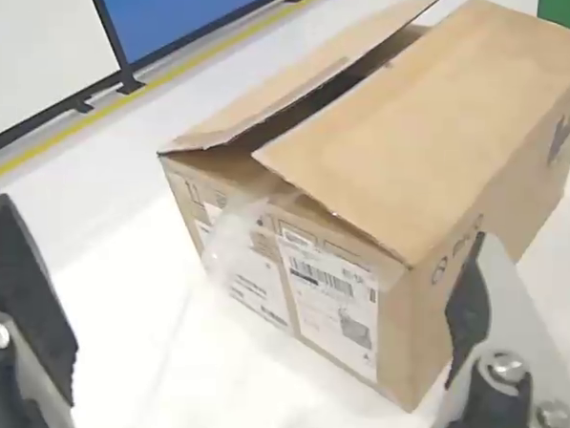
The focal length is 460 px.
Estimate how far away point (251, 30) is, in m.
3.04
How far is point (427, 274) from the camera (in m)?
0.25
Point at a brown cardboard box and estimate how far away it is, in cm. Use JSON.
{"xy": [360, 170], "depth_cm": 28.5}
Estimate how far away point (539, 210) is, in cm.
39.5
